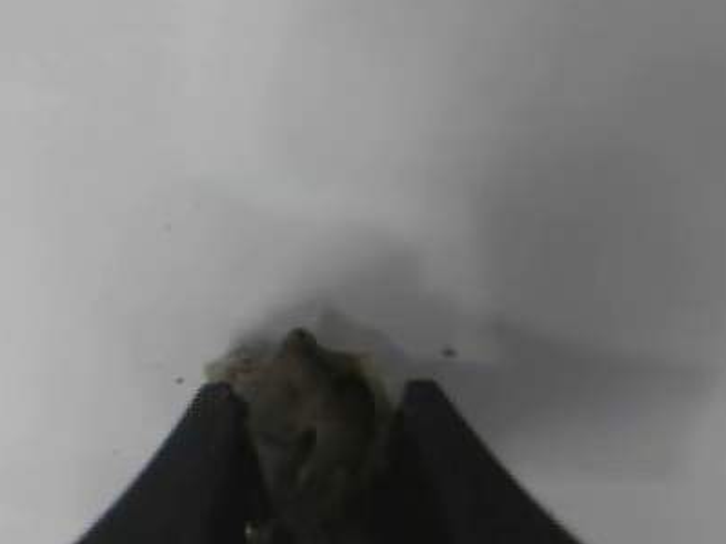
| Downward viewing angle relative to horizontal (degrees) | 60 deg |
